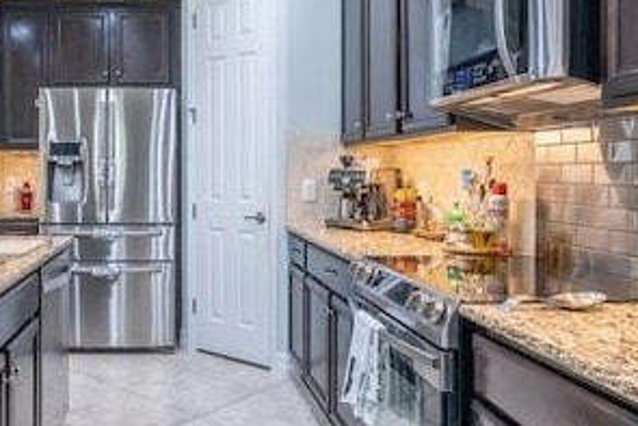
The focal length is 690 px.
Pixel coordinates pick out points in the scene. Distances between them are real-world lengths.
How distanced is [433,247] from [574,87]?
116 centimetres

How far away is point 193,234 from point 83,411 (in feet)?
4.91

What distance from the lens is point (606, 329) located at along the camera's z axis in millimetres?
1465

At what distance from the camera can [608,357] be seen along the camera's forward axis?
1252 mm

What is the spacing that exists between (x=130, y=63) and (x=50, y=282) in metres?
2.43

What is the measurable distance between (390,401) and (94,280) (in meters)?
2.86

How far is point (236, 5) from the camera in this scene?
14.0 feet

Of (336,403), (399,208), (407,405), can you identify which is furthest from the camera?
(399,208)

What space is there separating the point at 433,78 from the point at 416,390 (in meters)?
1.14

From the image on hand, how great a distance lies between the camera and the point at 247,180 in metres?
4.25

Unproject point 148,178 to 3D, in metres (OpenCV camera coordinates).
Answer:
(-1.15, -0.23, 4.50)

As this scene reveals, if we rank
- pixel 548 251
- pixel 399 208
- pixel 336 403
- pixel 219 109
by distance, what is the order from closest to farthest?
1. pixel 548 251
2. pixel 336 403
3. pixel 399 208
4. pixel 219 109

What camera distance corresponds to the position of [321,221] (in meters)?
4.13

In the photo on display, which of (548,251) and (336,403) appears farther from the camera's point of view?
(336,403)

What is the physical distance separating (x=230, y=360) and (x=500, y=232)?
89.9 inches

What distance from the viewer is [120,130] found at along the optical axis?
4449 mm

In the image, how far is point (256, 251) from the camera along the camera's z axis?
13.9ft

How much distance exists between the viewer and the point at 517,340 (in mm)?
1457

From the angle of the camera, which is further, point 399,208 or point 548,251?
point 399,208

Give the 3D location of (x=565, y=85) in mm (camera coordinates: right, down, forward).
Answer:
(595, -321, 1841)

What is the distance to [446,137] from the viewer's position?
319cm

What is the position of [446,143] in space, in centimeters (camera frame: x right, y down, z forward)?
(58, -33, 342)
